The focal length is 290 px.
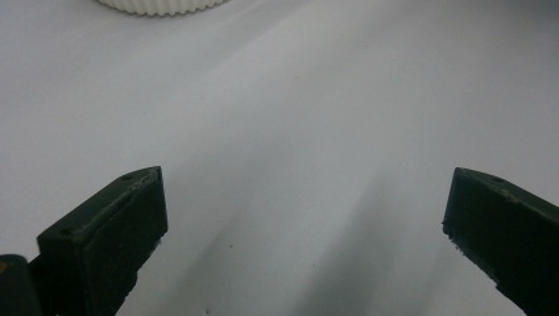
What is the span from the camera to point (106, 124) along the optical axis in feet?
0.491

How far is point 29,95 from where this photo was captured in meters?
0.156

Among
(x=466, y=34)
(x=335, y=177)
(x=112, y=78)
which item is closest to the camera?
(x=335, y=177)

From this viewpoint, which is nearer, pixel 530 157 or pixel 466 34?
pixel 530 157

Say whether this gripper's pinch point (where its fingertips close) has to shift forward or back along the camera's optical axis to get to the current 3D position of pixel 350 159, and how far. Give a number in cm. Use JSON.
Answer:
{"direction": "forward", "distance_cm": 3.9}

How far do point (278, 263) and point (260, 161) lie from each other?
0.051m

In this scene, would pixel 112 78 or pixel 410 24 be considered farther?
pixel 410 24

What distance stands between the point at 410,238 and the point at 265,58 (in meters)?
0.139

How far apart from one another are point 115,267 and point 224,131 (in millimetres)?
100

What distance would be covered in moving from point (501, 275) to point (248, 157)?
0.357 ft

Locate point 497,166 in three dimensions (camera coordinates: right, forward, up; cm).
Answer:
(12.2, 15.8, -0.5)

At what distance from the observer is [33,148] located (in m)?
0.138

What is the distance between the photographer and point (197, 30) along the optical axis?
0.201 metres

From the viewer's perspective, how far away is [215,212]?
13.0 centimetres

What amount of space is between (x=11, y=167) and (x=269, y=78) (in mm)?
139

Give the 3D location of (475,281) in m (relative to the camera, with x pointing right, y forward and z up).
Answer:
(0.085, 0.123, -0.053)

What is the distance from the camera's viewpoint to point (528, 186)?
6.00 inches

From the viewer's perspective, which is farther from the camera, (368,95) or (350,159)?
(368,95)

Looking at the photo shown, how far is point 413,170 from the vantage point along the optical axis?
152 mm

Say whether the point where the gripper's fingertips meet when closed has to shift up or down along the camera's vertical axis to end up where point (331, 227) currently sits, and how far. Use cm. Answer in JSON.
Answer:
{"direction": "down", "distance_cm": 2.4}

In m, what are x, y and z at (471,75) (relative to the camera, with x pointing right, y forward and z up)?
(0.136, 0.201, 0.059)

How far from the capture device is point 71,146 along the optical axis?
0.462ft

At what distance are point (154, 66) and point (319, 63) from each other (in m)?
0.106

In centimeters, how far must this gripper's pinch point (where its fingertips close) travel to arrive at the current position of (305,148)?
4.3

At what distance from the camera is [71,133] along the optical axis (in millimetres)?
145

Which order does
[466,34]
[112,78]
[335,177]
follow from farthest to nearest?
[466,34]
[112,78]
[335,177]

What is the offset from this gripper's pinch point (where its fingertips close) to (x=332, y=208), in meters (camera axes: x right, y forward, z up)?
(0.016, 0.022, -0.017)
